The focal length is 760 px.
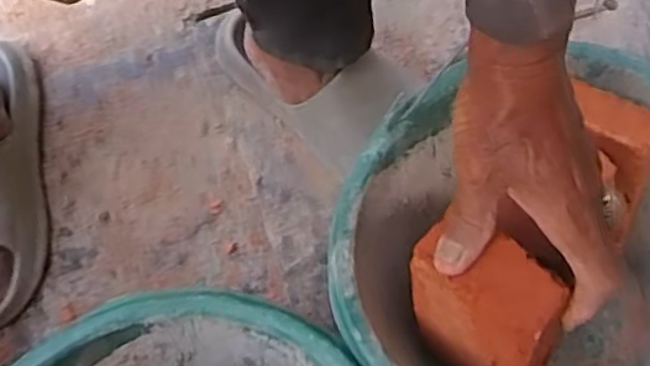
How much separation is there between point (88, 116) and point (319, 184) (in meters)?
0.23

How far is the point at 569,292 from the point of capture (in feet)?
1.28

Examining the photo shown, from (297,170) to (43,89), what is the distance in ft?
0.87

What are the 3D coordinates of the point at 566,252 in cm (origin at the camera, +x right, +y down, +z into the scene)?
(12.1, 3.5, 36.9)

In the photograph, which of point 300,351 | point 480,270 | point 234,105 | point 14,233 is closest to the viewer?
point 480,270

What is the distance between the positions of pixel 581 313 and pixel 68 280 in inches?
17.81

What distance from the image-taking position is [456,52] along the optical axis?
72.8cm

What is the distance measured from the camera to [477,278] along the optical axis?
0.39m

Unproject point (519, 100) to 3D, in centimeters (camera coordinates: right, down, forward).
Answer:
(9.2, -3.9, 34.7)

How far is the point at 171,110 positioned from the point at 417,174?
30.0 centimetres

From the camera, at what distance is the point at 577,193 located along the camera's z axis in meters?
0.36

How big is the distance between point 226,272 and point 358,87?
0.19 m

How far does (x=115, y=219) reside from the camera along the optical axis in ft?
2.29

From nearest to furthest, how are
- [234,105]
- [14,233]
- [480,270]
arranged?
[480,270], [14,233], [234,105]

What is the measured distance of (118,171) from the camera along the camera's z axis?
71.6cm

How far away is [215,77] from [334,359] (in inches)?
15.20

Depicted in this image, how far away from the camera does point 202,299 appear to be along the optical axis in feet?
1.51

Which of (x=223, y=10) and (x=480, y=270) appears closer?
(x=480, y=270)

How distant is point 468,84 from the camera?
0.36 meters

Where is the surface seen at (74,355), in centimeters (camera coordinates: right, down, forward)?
(-14.0, 9.7, 46.8)

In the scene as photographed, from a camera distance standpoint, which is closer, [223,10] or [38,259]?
[38,259]

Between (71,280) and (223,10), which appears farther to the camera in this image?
(223,10)

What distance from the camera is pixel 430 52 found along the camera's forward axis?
72.9cm
